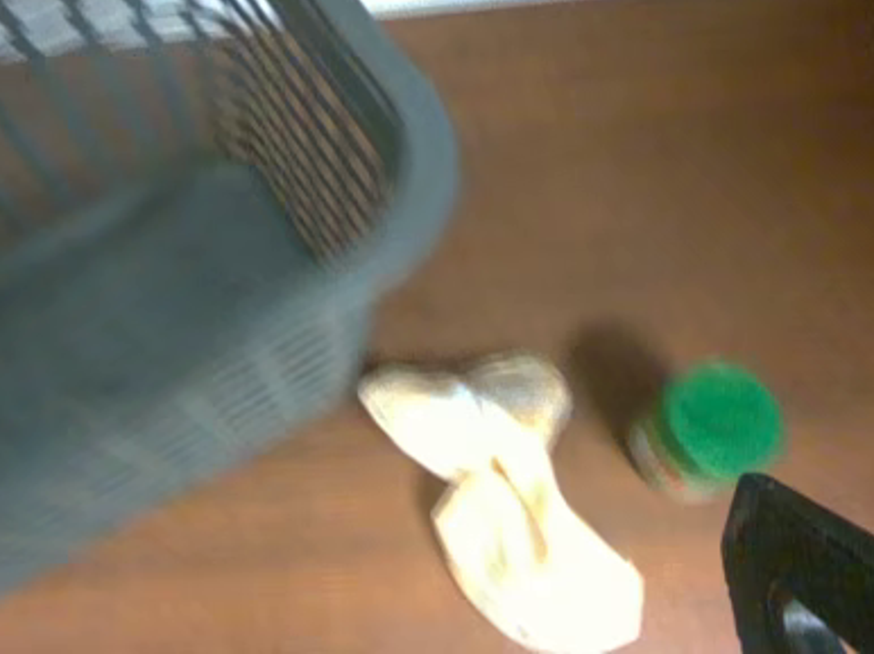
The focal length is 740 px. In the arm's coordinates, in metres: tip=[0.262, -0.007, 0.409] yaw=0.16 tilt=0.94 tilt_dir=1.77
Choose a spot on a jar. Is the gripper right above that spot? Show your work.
Jar: at (707, 437)
Going straight down, the gripper lands at: (385, 621)
Offset right in the picture ≈ 0.188 m
Offset up in the picture ≈ 0.093 m
Picture right, in the arm's axes = (cos(yaw), sin(yaw)) = (cos(0.16), sin(0.16)) = (0.987, 0.159)
Picture up, in the arm's axes = (-sin(yaw), cos(yaw)) = (-0.159, 0.987)
Move = offset right · picture right + offset up · picture up = 0.188 · (0.987, 0.159) + 0.093 · (-0.159, 0.987) = (0.171, 0.122) m
Target = tip + move = (0.262, -0.007) + (0.171, 0.122) = (0.433, 0.115) m
Distance to move = √(0.171² + 0.122²) = 0.210 m
Lined up (within 0.02 m)? 0.210 ≥ 0.02, so no
